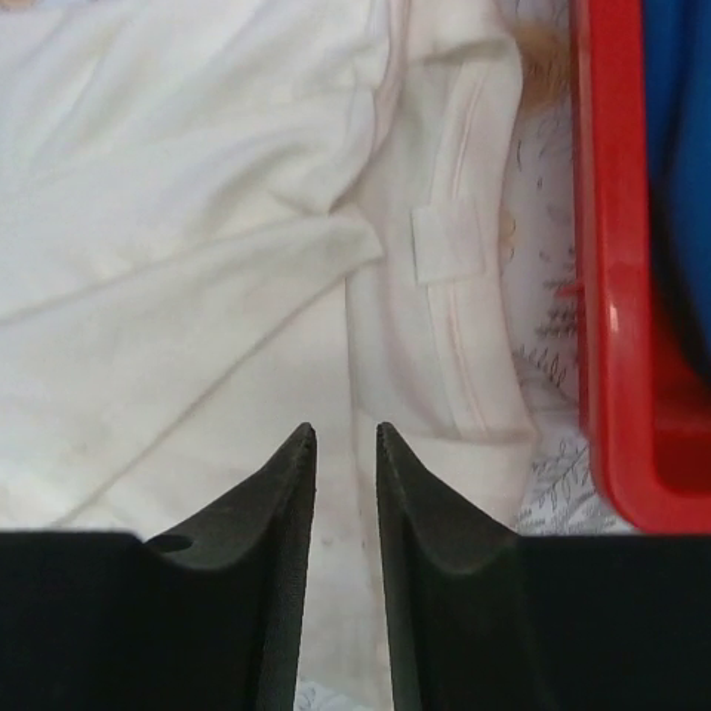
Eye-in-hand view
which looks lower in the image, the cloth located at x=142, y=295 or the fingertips the fingertips
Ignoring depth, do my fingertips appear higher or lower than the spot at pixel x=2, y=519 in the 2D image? higher
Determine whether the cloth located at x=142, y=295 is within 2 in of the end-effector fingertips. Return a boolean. false
